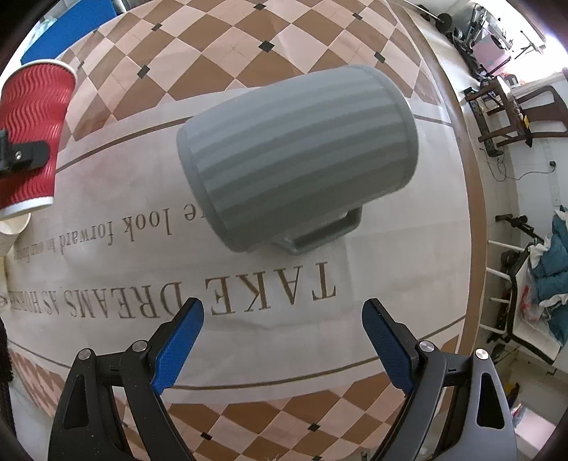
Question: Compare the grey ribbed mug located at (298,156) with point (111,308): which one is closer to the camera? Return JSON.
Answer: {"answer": "grey ribbed mug located at (298,156)"}

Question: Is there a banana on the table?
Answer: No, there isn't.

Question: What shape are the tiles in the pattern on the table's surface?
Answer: Diamonds or squares

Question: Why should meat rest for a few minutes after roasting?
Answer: Resting helps the meat keep more of its juices when it's cut.

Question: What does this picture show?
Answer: A gripper's blue-tipped fingers are over a round table with a checkered pattern and lettering, where a grey ribbed mug lies on its side and a red ribbed cup is held at the left edge.

